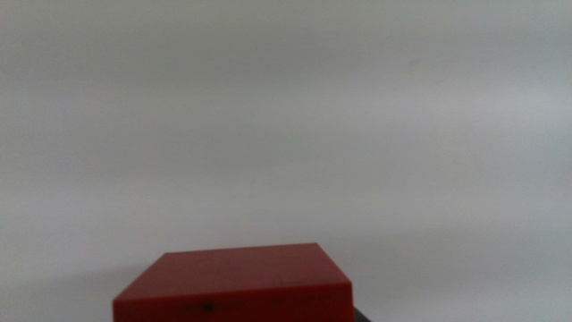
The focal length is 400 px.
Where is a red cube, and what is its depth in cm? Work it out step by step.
Position in the image: (281, 283)
Opposite edges: (132, 282), (350, 282)
Size in the image = 350 - 132 = 218 px
True size ~ 6.7 cm
Depth = focal length * true size / size in the image = 400 * 6.7 / 218 = 12.3 cm
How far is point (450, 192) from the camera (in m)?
0.18
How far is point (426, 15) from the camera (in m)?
0.18
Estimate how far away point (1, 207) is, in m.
0.19
